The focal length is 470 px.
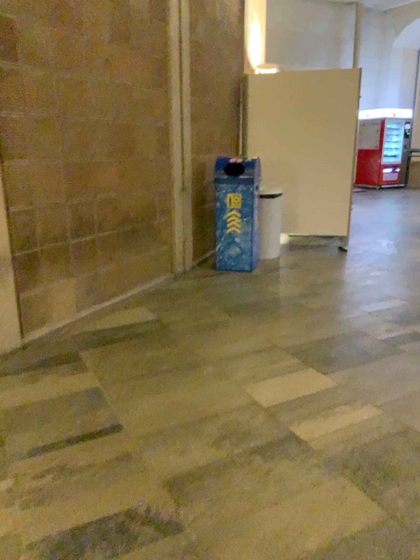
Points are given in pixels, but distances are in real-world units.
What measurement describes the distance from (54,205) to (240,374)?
1516mm

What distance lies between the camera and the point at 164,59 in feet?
12.2

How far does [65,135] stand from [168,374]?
159 centimetres

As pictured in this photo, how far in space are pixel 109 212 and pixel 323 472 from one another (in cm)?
232

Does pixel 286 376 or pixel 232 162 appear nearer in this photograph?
pixel 286 376

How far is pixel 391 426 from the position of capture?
1.96 metres

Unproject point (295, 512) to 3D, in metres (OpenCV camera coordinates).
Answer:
(0.28, 0.77, 1.52)

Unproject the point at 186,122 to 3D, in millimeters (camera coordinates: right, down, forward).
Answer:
(-204, -1333, 4121)

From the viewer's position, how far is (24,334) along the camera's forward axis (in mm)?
2770

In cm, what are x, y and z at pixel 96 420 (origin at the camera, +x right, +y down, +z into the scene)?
(-49, 64, 204)

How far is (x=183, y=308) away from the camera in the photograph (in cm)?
343

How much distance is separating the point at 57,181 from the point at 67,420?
1.49 metres

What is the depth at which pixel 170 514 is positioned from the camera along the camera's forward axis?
4.98 feet

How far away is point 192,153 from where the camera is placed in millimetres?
4355

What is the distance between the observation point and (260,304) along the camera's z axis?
3.50 meters

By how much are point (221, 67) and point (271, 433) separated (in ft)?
13.5

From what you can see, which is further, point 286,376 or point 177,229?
point 177,229

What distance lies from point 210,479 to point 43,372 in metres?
1.22

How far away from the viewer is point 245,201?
14.1 feet

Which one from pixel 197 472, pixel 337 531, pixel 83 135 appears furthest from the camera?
pixel 83 135

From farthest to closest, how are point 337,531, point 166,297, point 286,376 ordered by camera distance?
1. point 166,297
2. point 286,376
3. point 337,531

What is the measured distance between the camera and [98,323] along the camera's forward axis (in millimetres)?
3168

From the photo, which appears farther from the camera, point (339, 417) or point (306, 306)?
point (306, 306)
